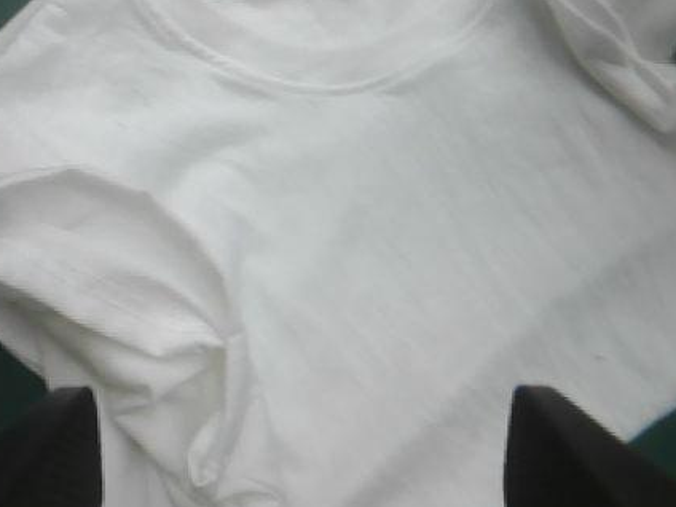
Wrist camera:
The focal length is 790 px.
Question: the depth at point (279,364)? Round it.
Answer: 0.33 metres.

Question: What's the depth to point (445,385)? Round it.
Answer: 0.34 metres.

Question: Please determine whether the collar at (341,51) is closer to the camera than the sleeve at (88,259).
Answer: No.

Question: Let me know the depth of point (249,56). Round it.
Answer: 0.34 metres.

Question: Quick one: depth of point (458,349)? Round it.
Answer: 0.34 metres.

